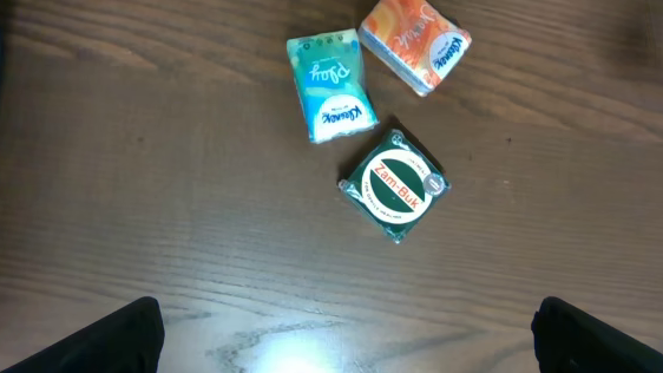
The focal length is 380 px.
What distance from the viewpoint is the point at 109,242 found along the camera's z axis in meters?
0.29

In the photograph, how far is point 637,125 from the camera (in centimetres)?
33.0

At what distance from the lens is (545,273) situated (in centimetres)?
32.4

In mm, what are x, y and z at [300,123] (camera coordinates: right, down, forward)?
(-24, -50, 306)

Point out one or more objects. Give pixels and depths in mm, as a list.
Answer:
- green round tin (395, 184): 289 mm
- teal tissue pack (328, 86): 274 mm
- orange pack (414, 39): 282 mm

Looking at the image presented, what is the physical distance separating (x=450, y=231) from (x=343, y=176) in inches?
3.96

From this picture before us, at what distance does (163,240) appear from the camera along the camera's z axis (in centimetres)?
29.9

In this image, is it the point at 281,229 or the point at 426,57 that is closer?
the point at 426,57

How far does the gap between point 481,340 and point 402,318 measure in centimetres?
7.3

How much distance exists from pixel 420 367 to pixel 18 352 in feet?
1.01

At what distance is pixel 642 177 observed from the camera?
331 mm

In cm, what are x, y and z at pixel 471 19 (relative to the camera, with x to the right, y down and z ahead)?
(11.8, -14.1, 31.7)

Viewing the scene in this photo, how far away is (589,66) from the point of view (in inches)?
12.84

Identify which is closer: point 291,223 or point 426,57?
point 426,57

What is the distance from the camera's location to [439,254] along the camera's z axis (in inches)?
12.46

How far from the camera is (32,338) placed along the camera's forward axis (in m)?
0.29

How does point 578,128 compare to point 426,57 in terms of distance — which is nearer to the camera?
point 426,57

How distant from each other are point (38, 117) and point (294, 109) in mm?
189
